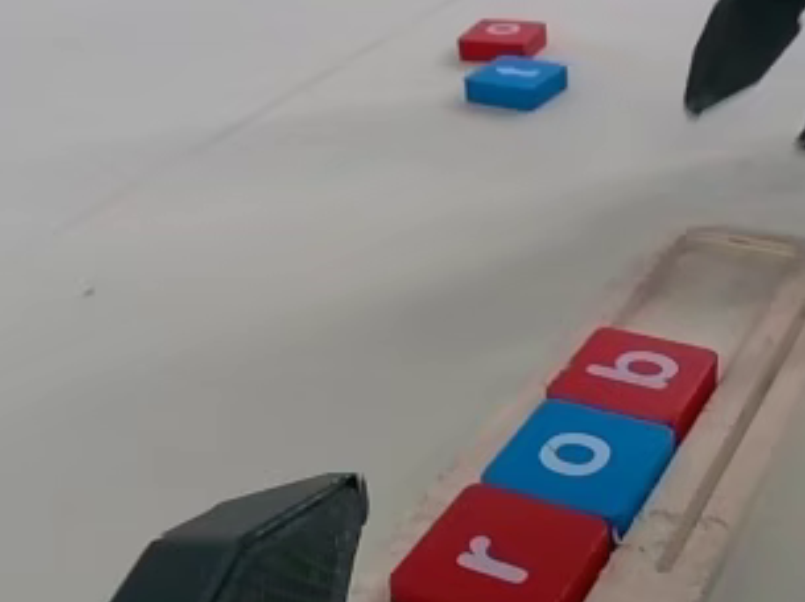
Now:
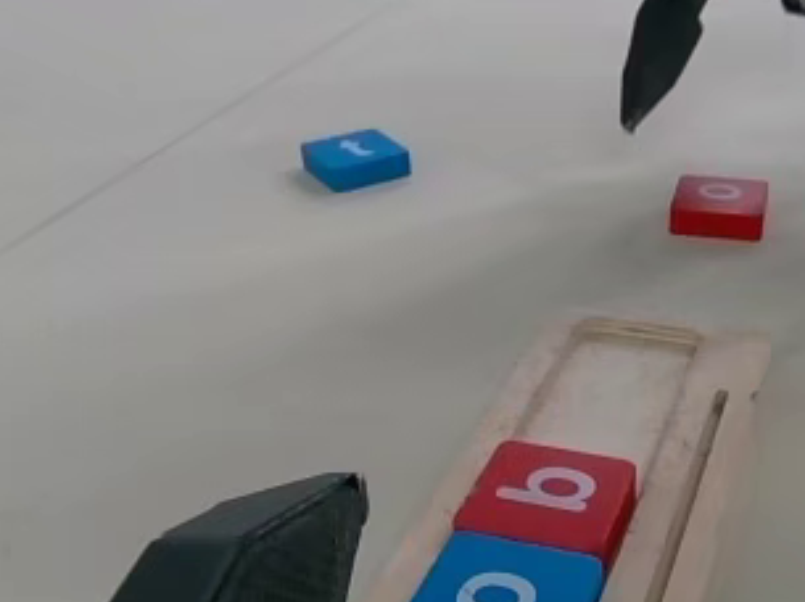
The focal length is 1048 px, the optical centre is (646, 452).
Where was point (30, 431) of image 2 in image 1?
[197, 302]
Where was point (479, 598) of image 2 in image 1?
[559, 452]
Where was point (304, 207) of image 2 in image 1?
[461, 123]
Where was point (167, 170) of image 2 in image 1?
[332, 88]
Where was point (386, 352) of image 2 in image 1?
[509, 251]
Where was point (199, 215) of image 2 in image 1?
[356, 128]
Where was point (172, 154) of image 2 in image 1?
[338, 74]
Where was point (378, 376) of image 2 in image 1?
[499, 271]
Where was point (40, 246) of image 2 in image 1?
[218, 151]
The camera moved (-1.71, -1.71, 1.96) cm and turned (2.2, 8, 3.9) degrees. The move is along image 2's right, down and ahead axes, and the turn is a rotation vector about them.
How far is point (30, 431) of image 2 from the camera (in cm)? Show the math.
In image 1: (197, 302)
Lens distortion: too large to triangulate
Estimated depth: about 26.3 cm
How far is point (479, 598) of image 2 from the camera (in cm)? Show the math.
In image 1: (559, 452)
Lens distortion: small
Without the rotation = (559, 452) rotated by (-2.2, -8, -3.9) degrees = (411, 504)
Parallax in y = 504 - 598 = -94 px
Pixels from centre = 504 - 452 = 52 px
Depth = (focal length * move down - pixels from centre * move ahead) / parallax = (1048 * (-1.71) - 52 * 1.96) / (-94) = (-1792.08 - 101.92) / (-94) = -1894 / (-94) = 20.1 cm
